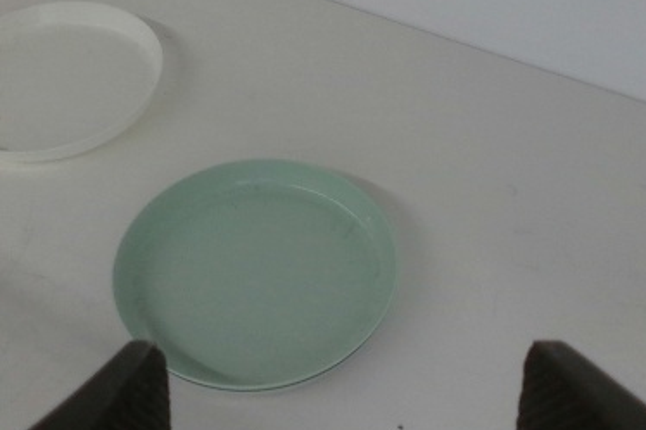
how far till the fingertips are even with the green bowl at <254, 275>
36.5 cm.
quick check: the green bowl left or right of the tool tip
Left.
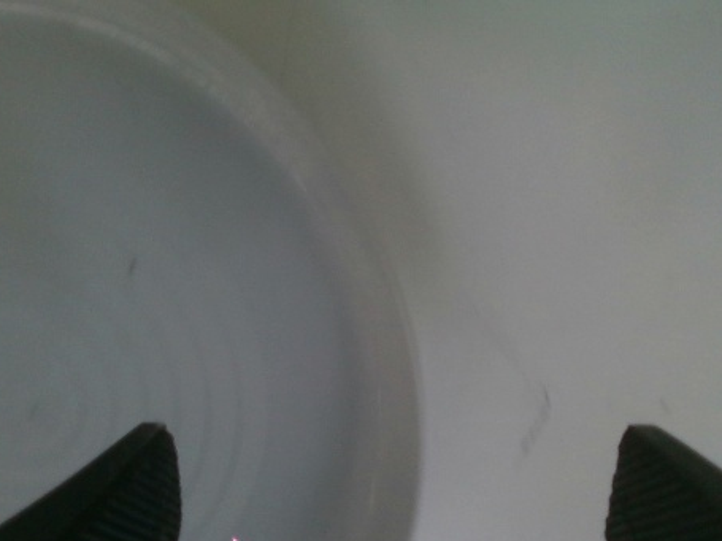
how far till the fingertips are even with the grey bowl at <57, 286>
4.8 cm.
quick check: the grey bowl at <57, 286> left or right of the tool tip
Left.
